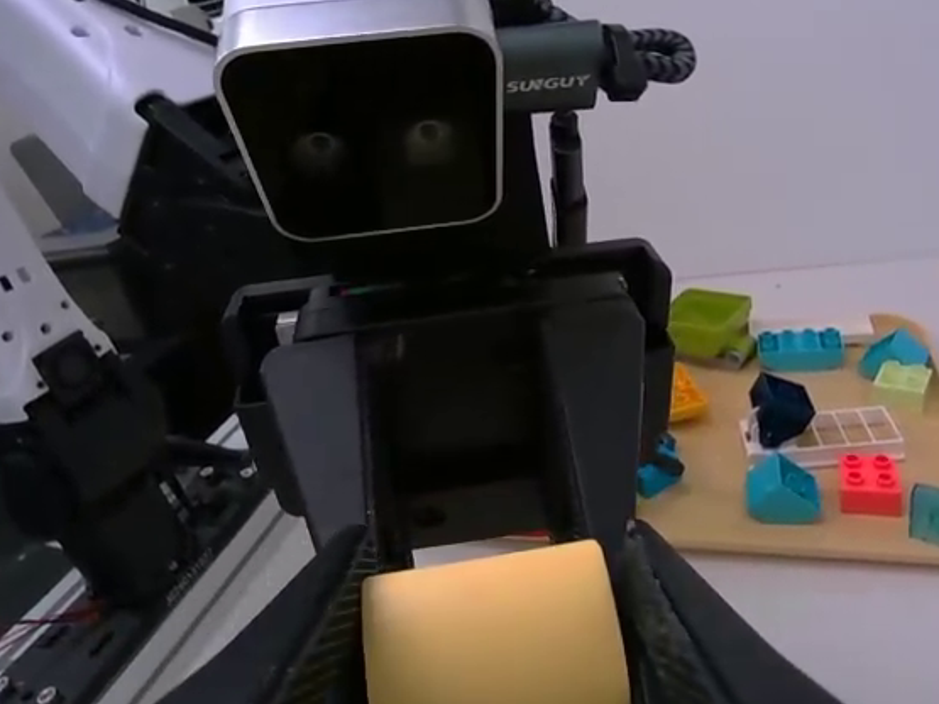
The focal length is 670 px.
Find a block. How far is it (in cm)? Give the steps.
Position in the image: (498, 632)
Opposite edges: (364, 647), (617, 625)
Apparent size = sqrt((617 - 364)^2 + (647 - 625)^2) = 254 px
Real size: about 3.1 cm
Depth = focal length * real size / apparent size = 670 * 3.1 / 254 = 8.2 cm
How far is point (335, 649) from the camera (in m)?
0.073
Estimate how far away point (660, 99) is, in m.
0.665
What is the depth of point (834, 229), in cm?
67.5
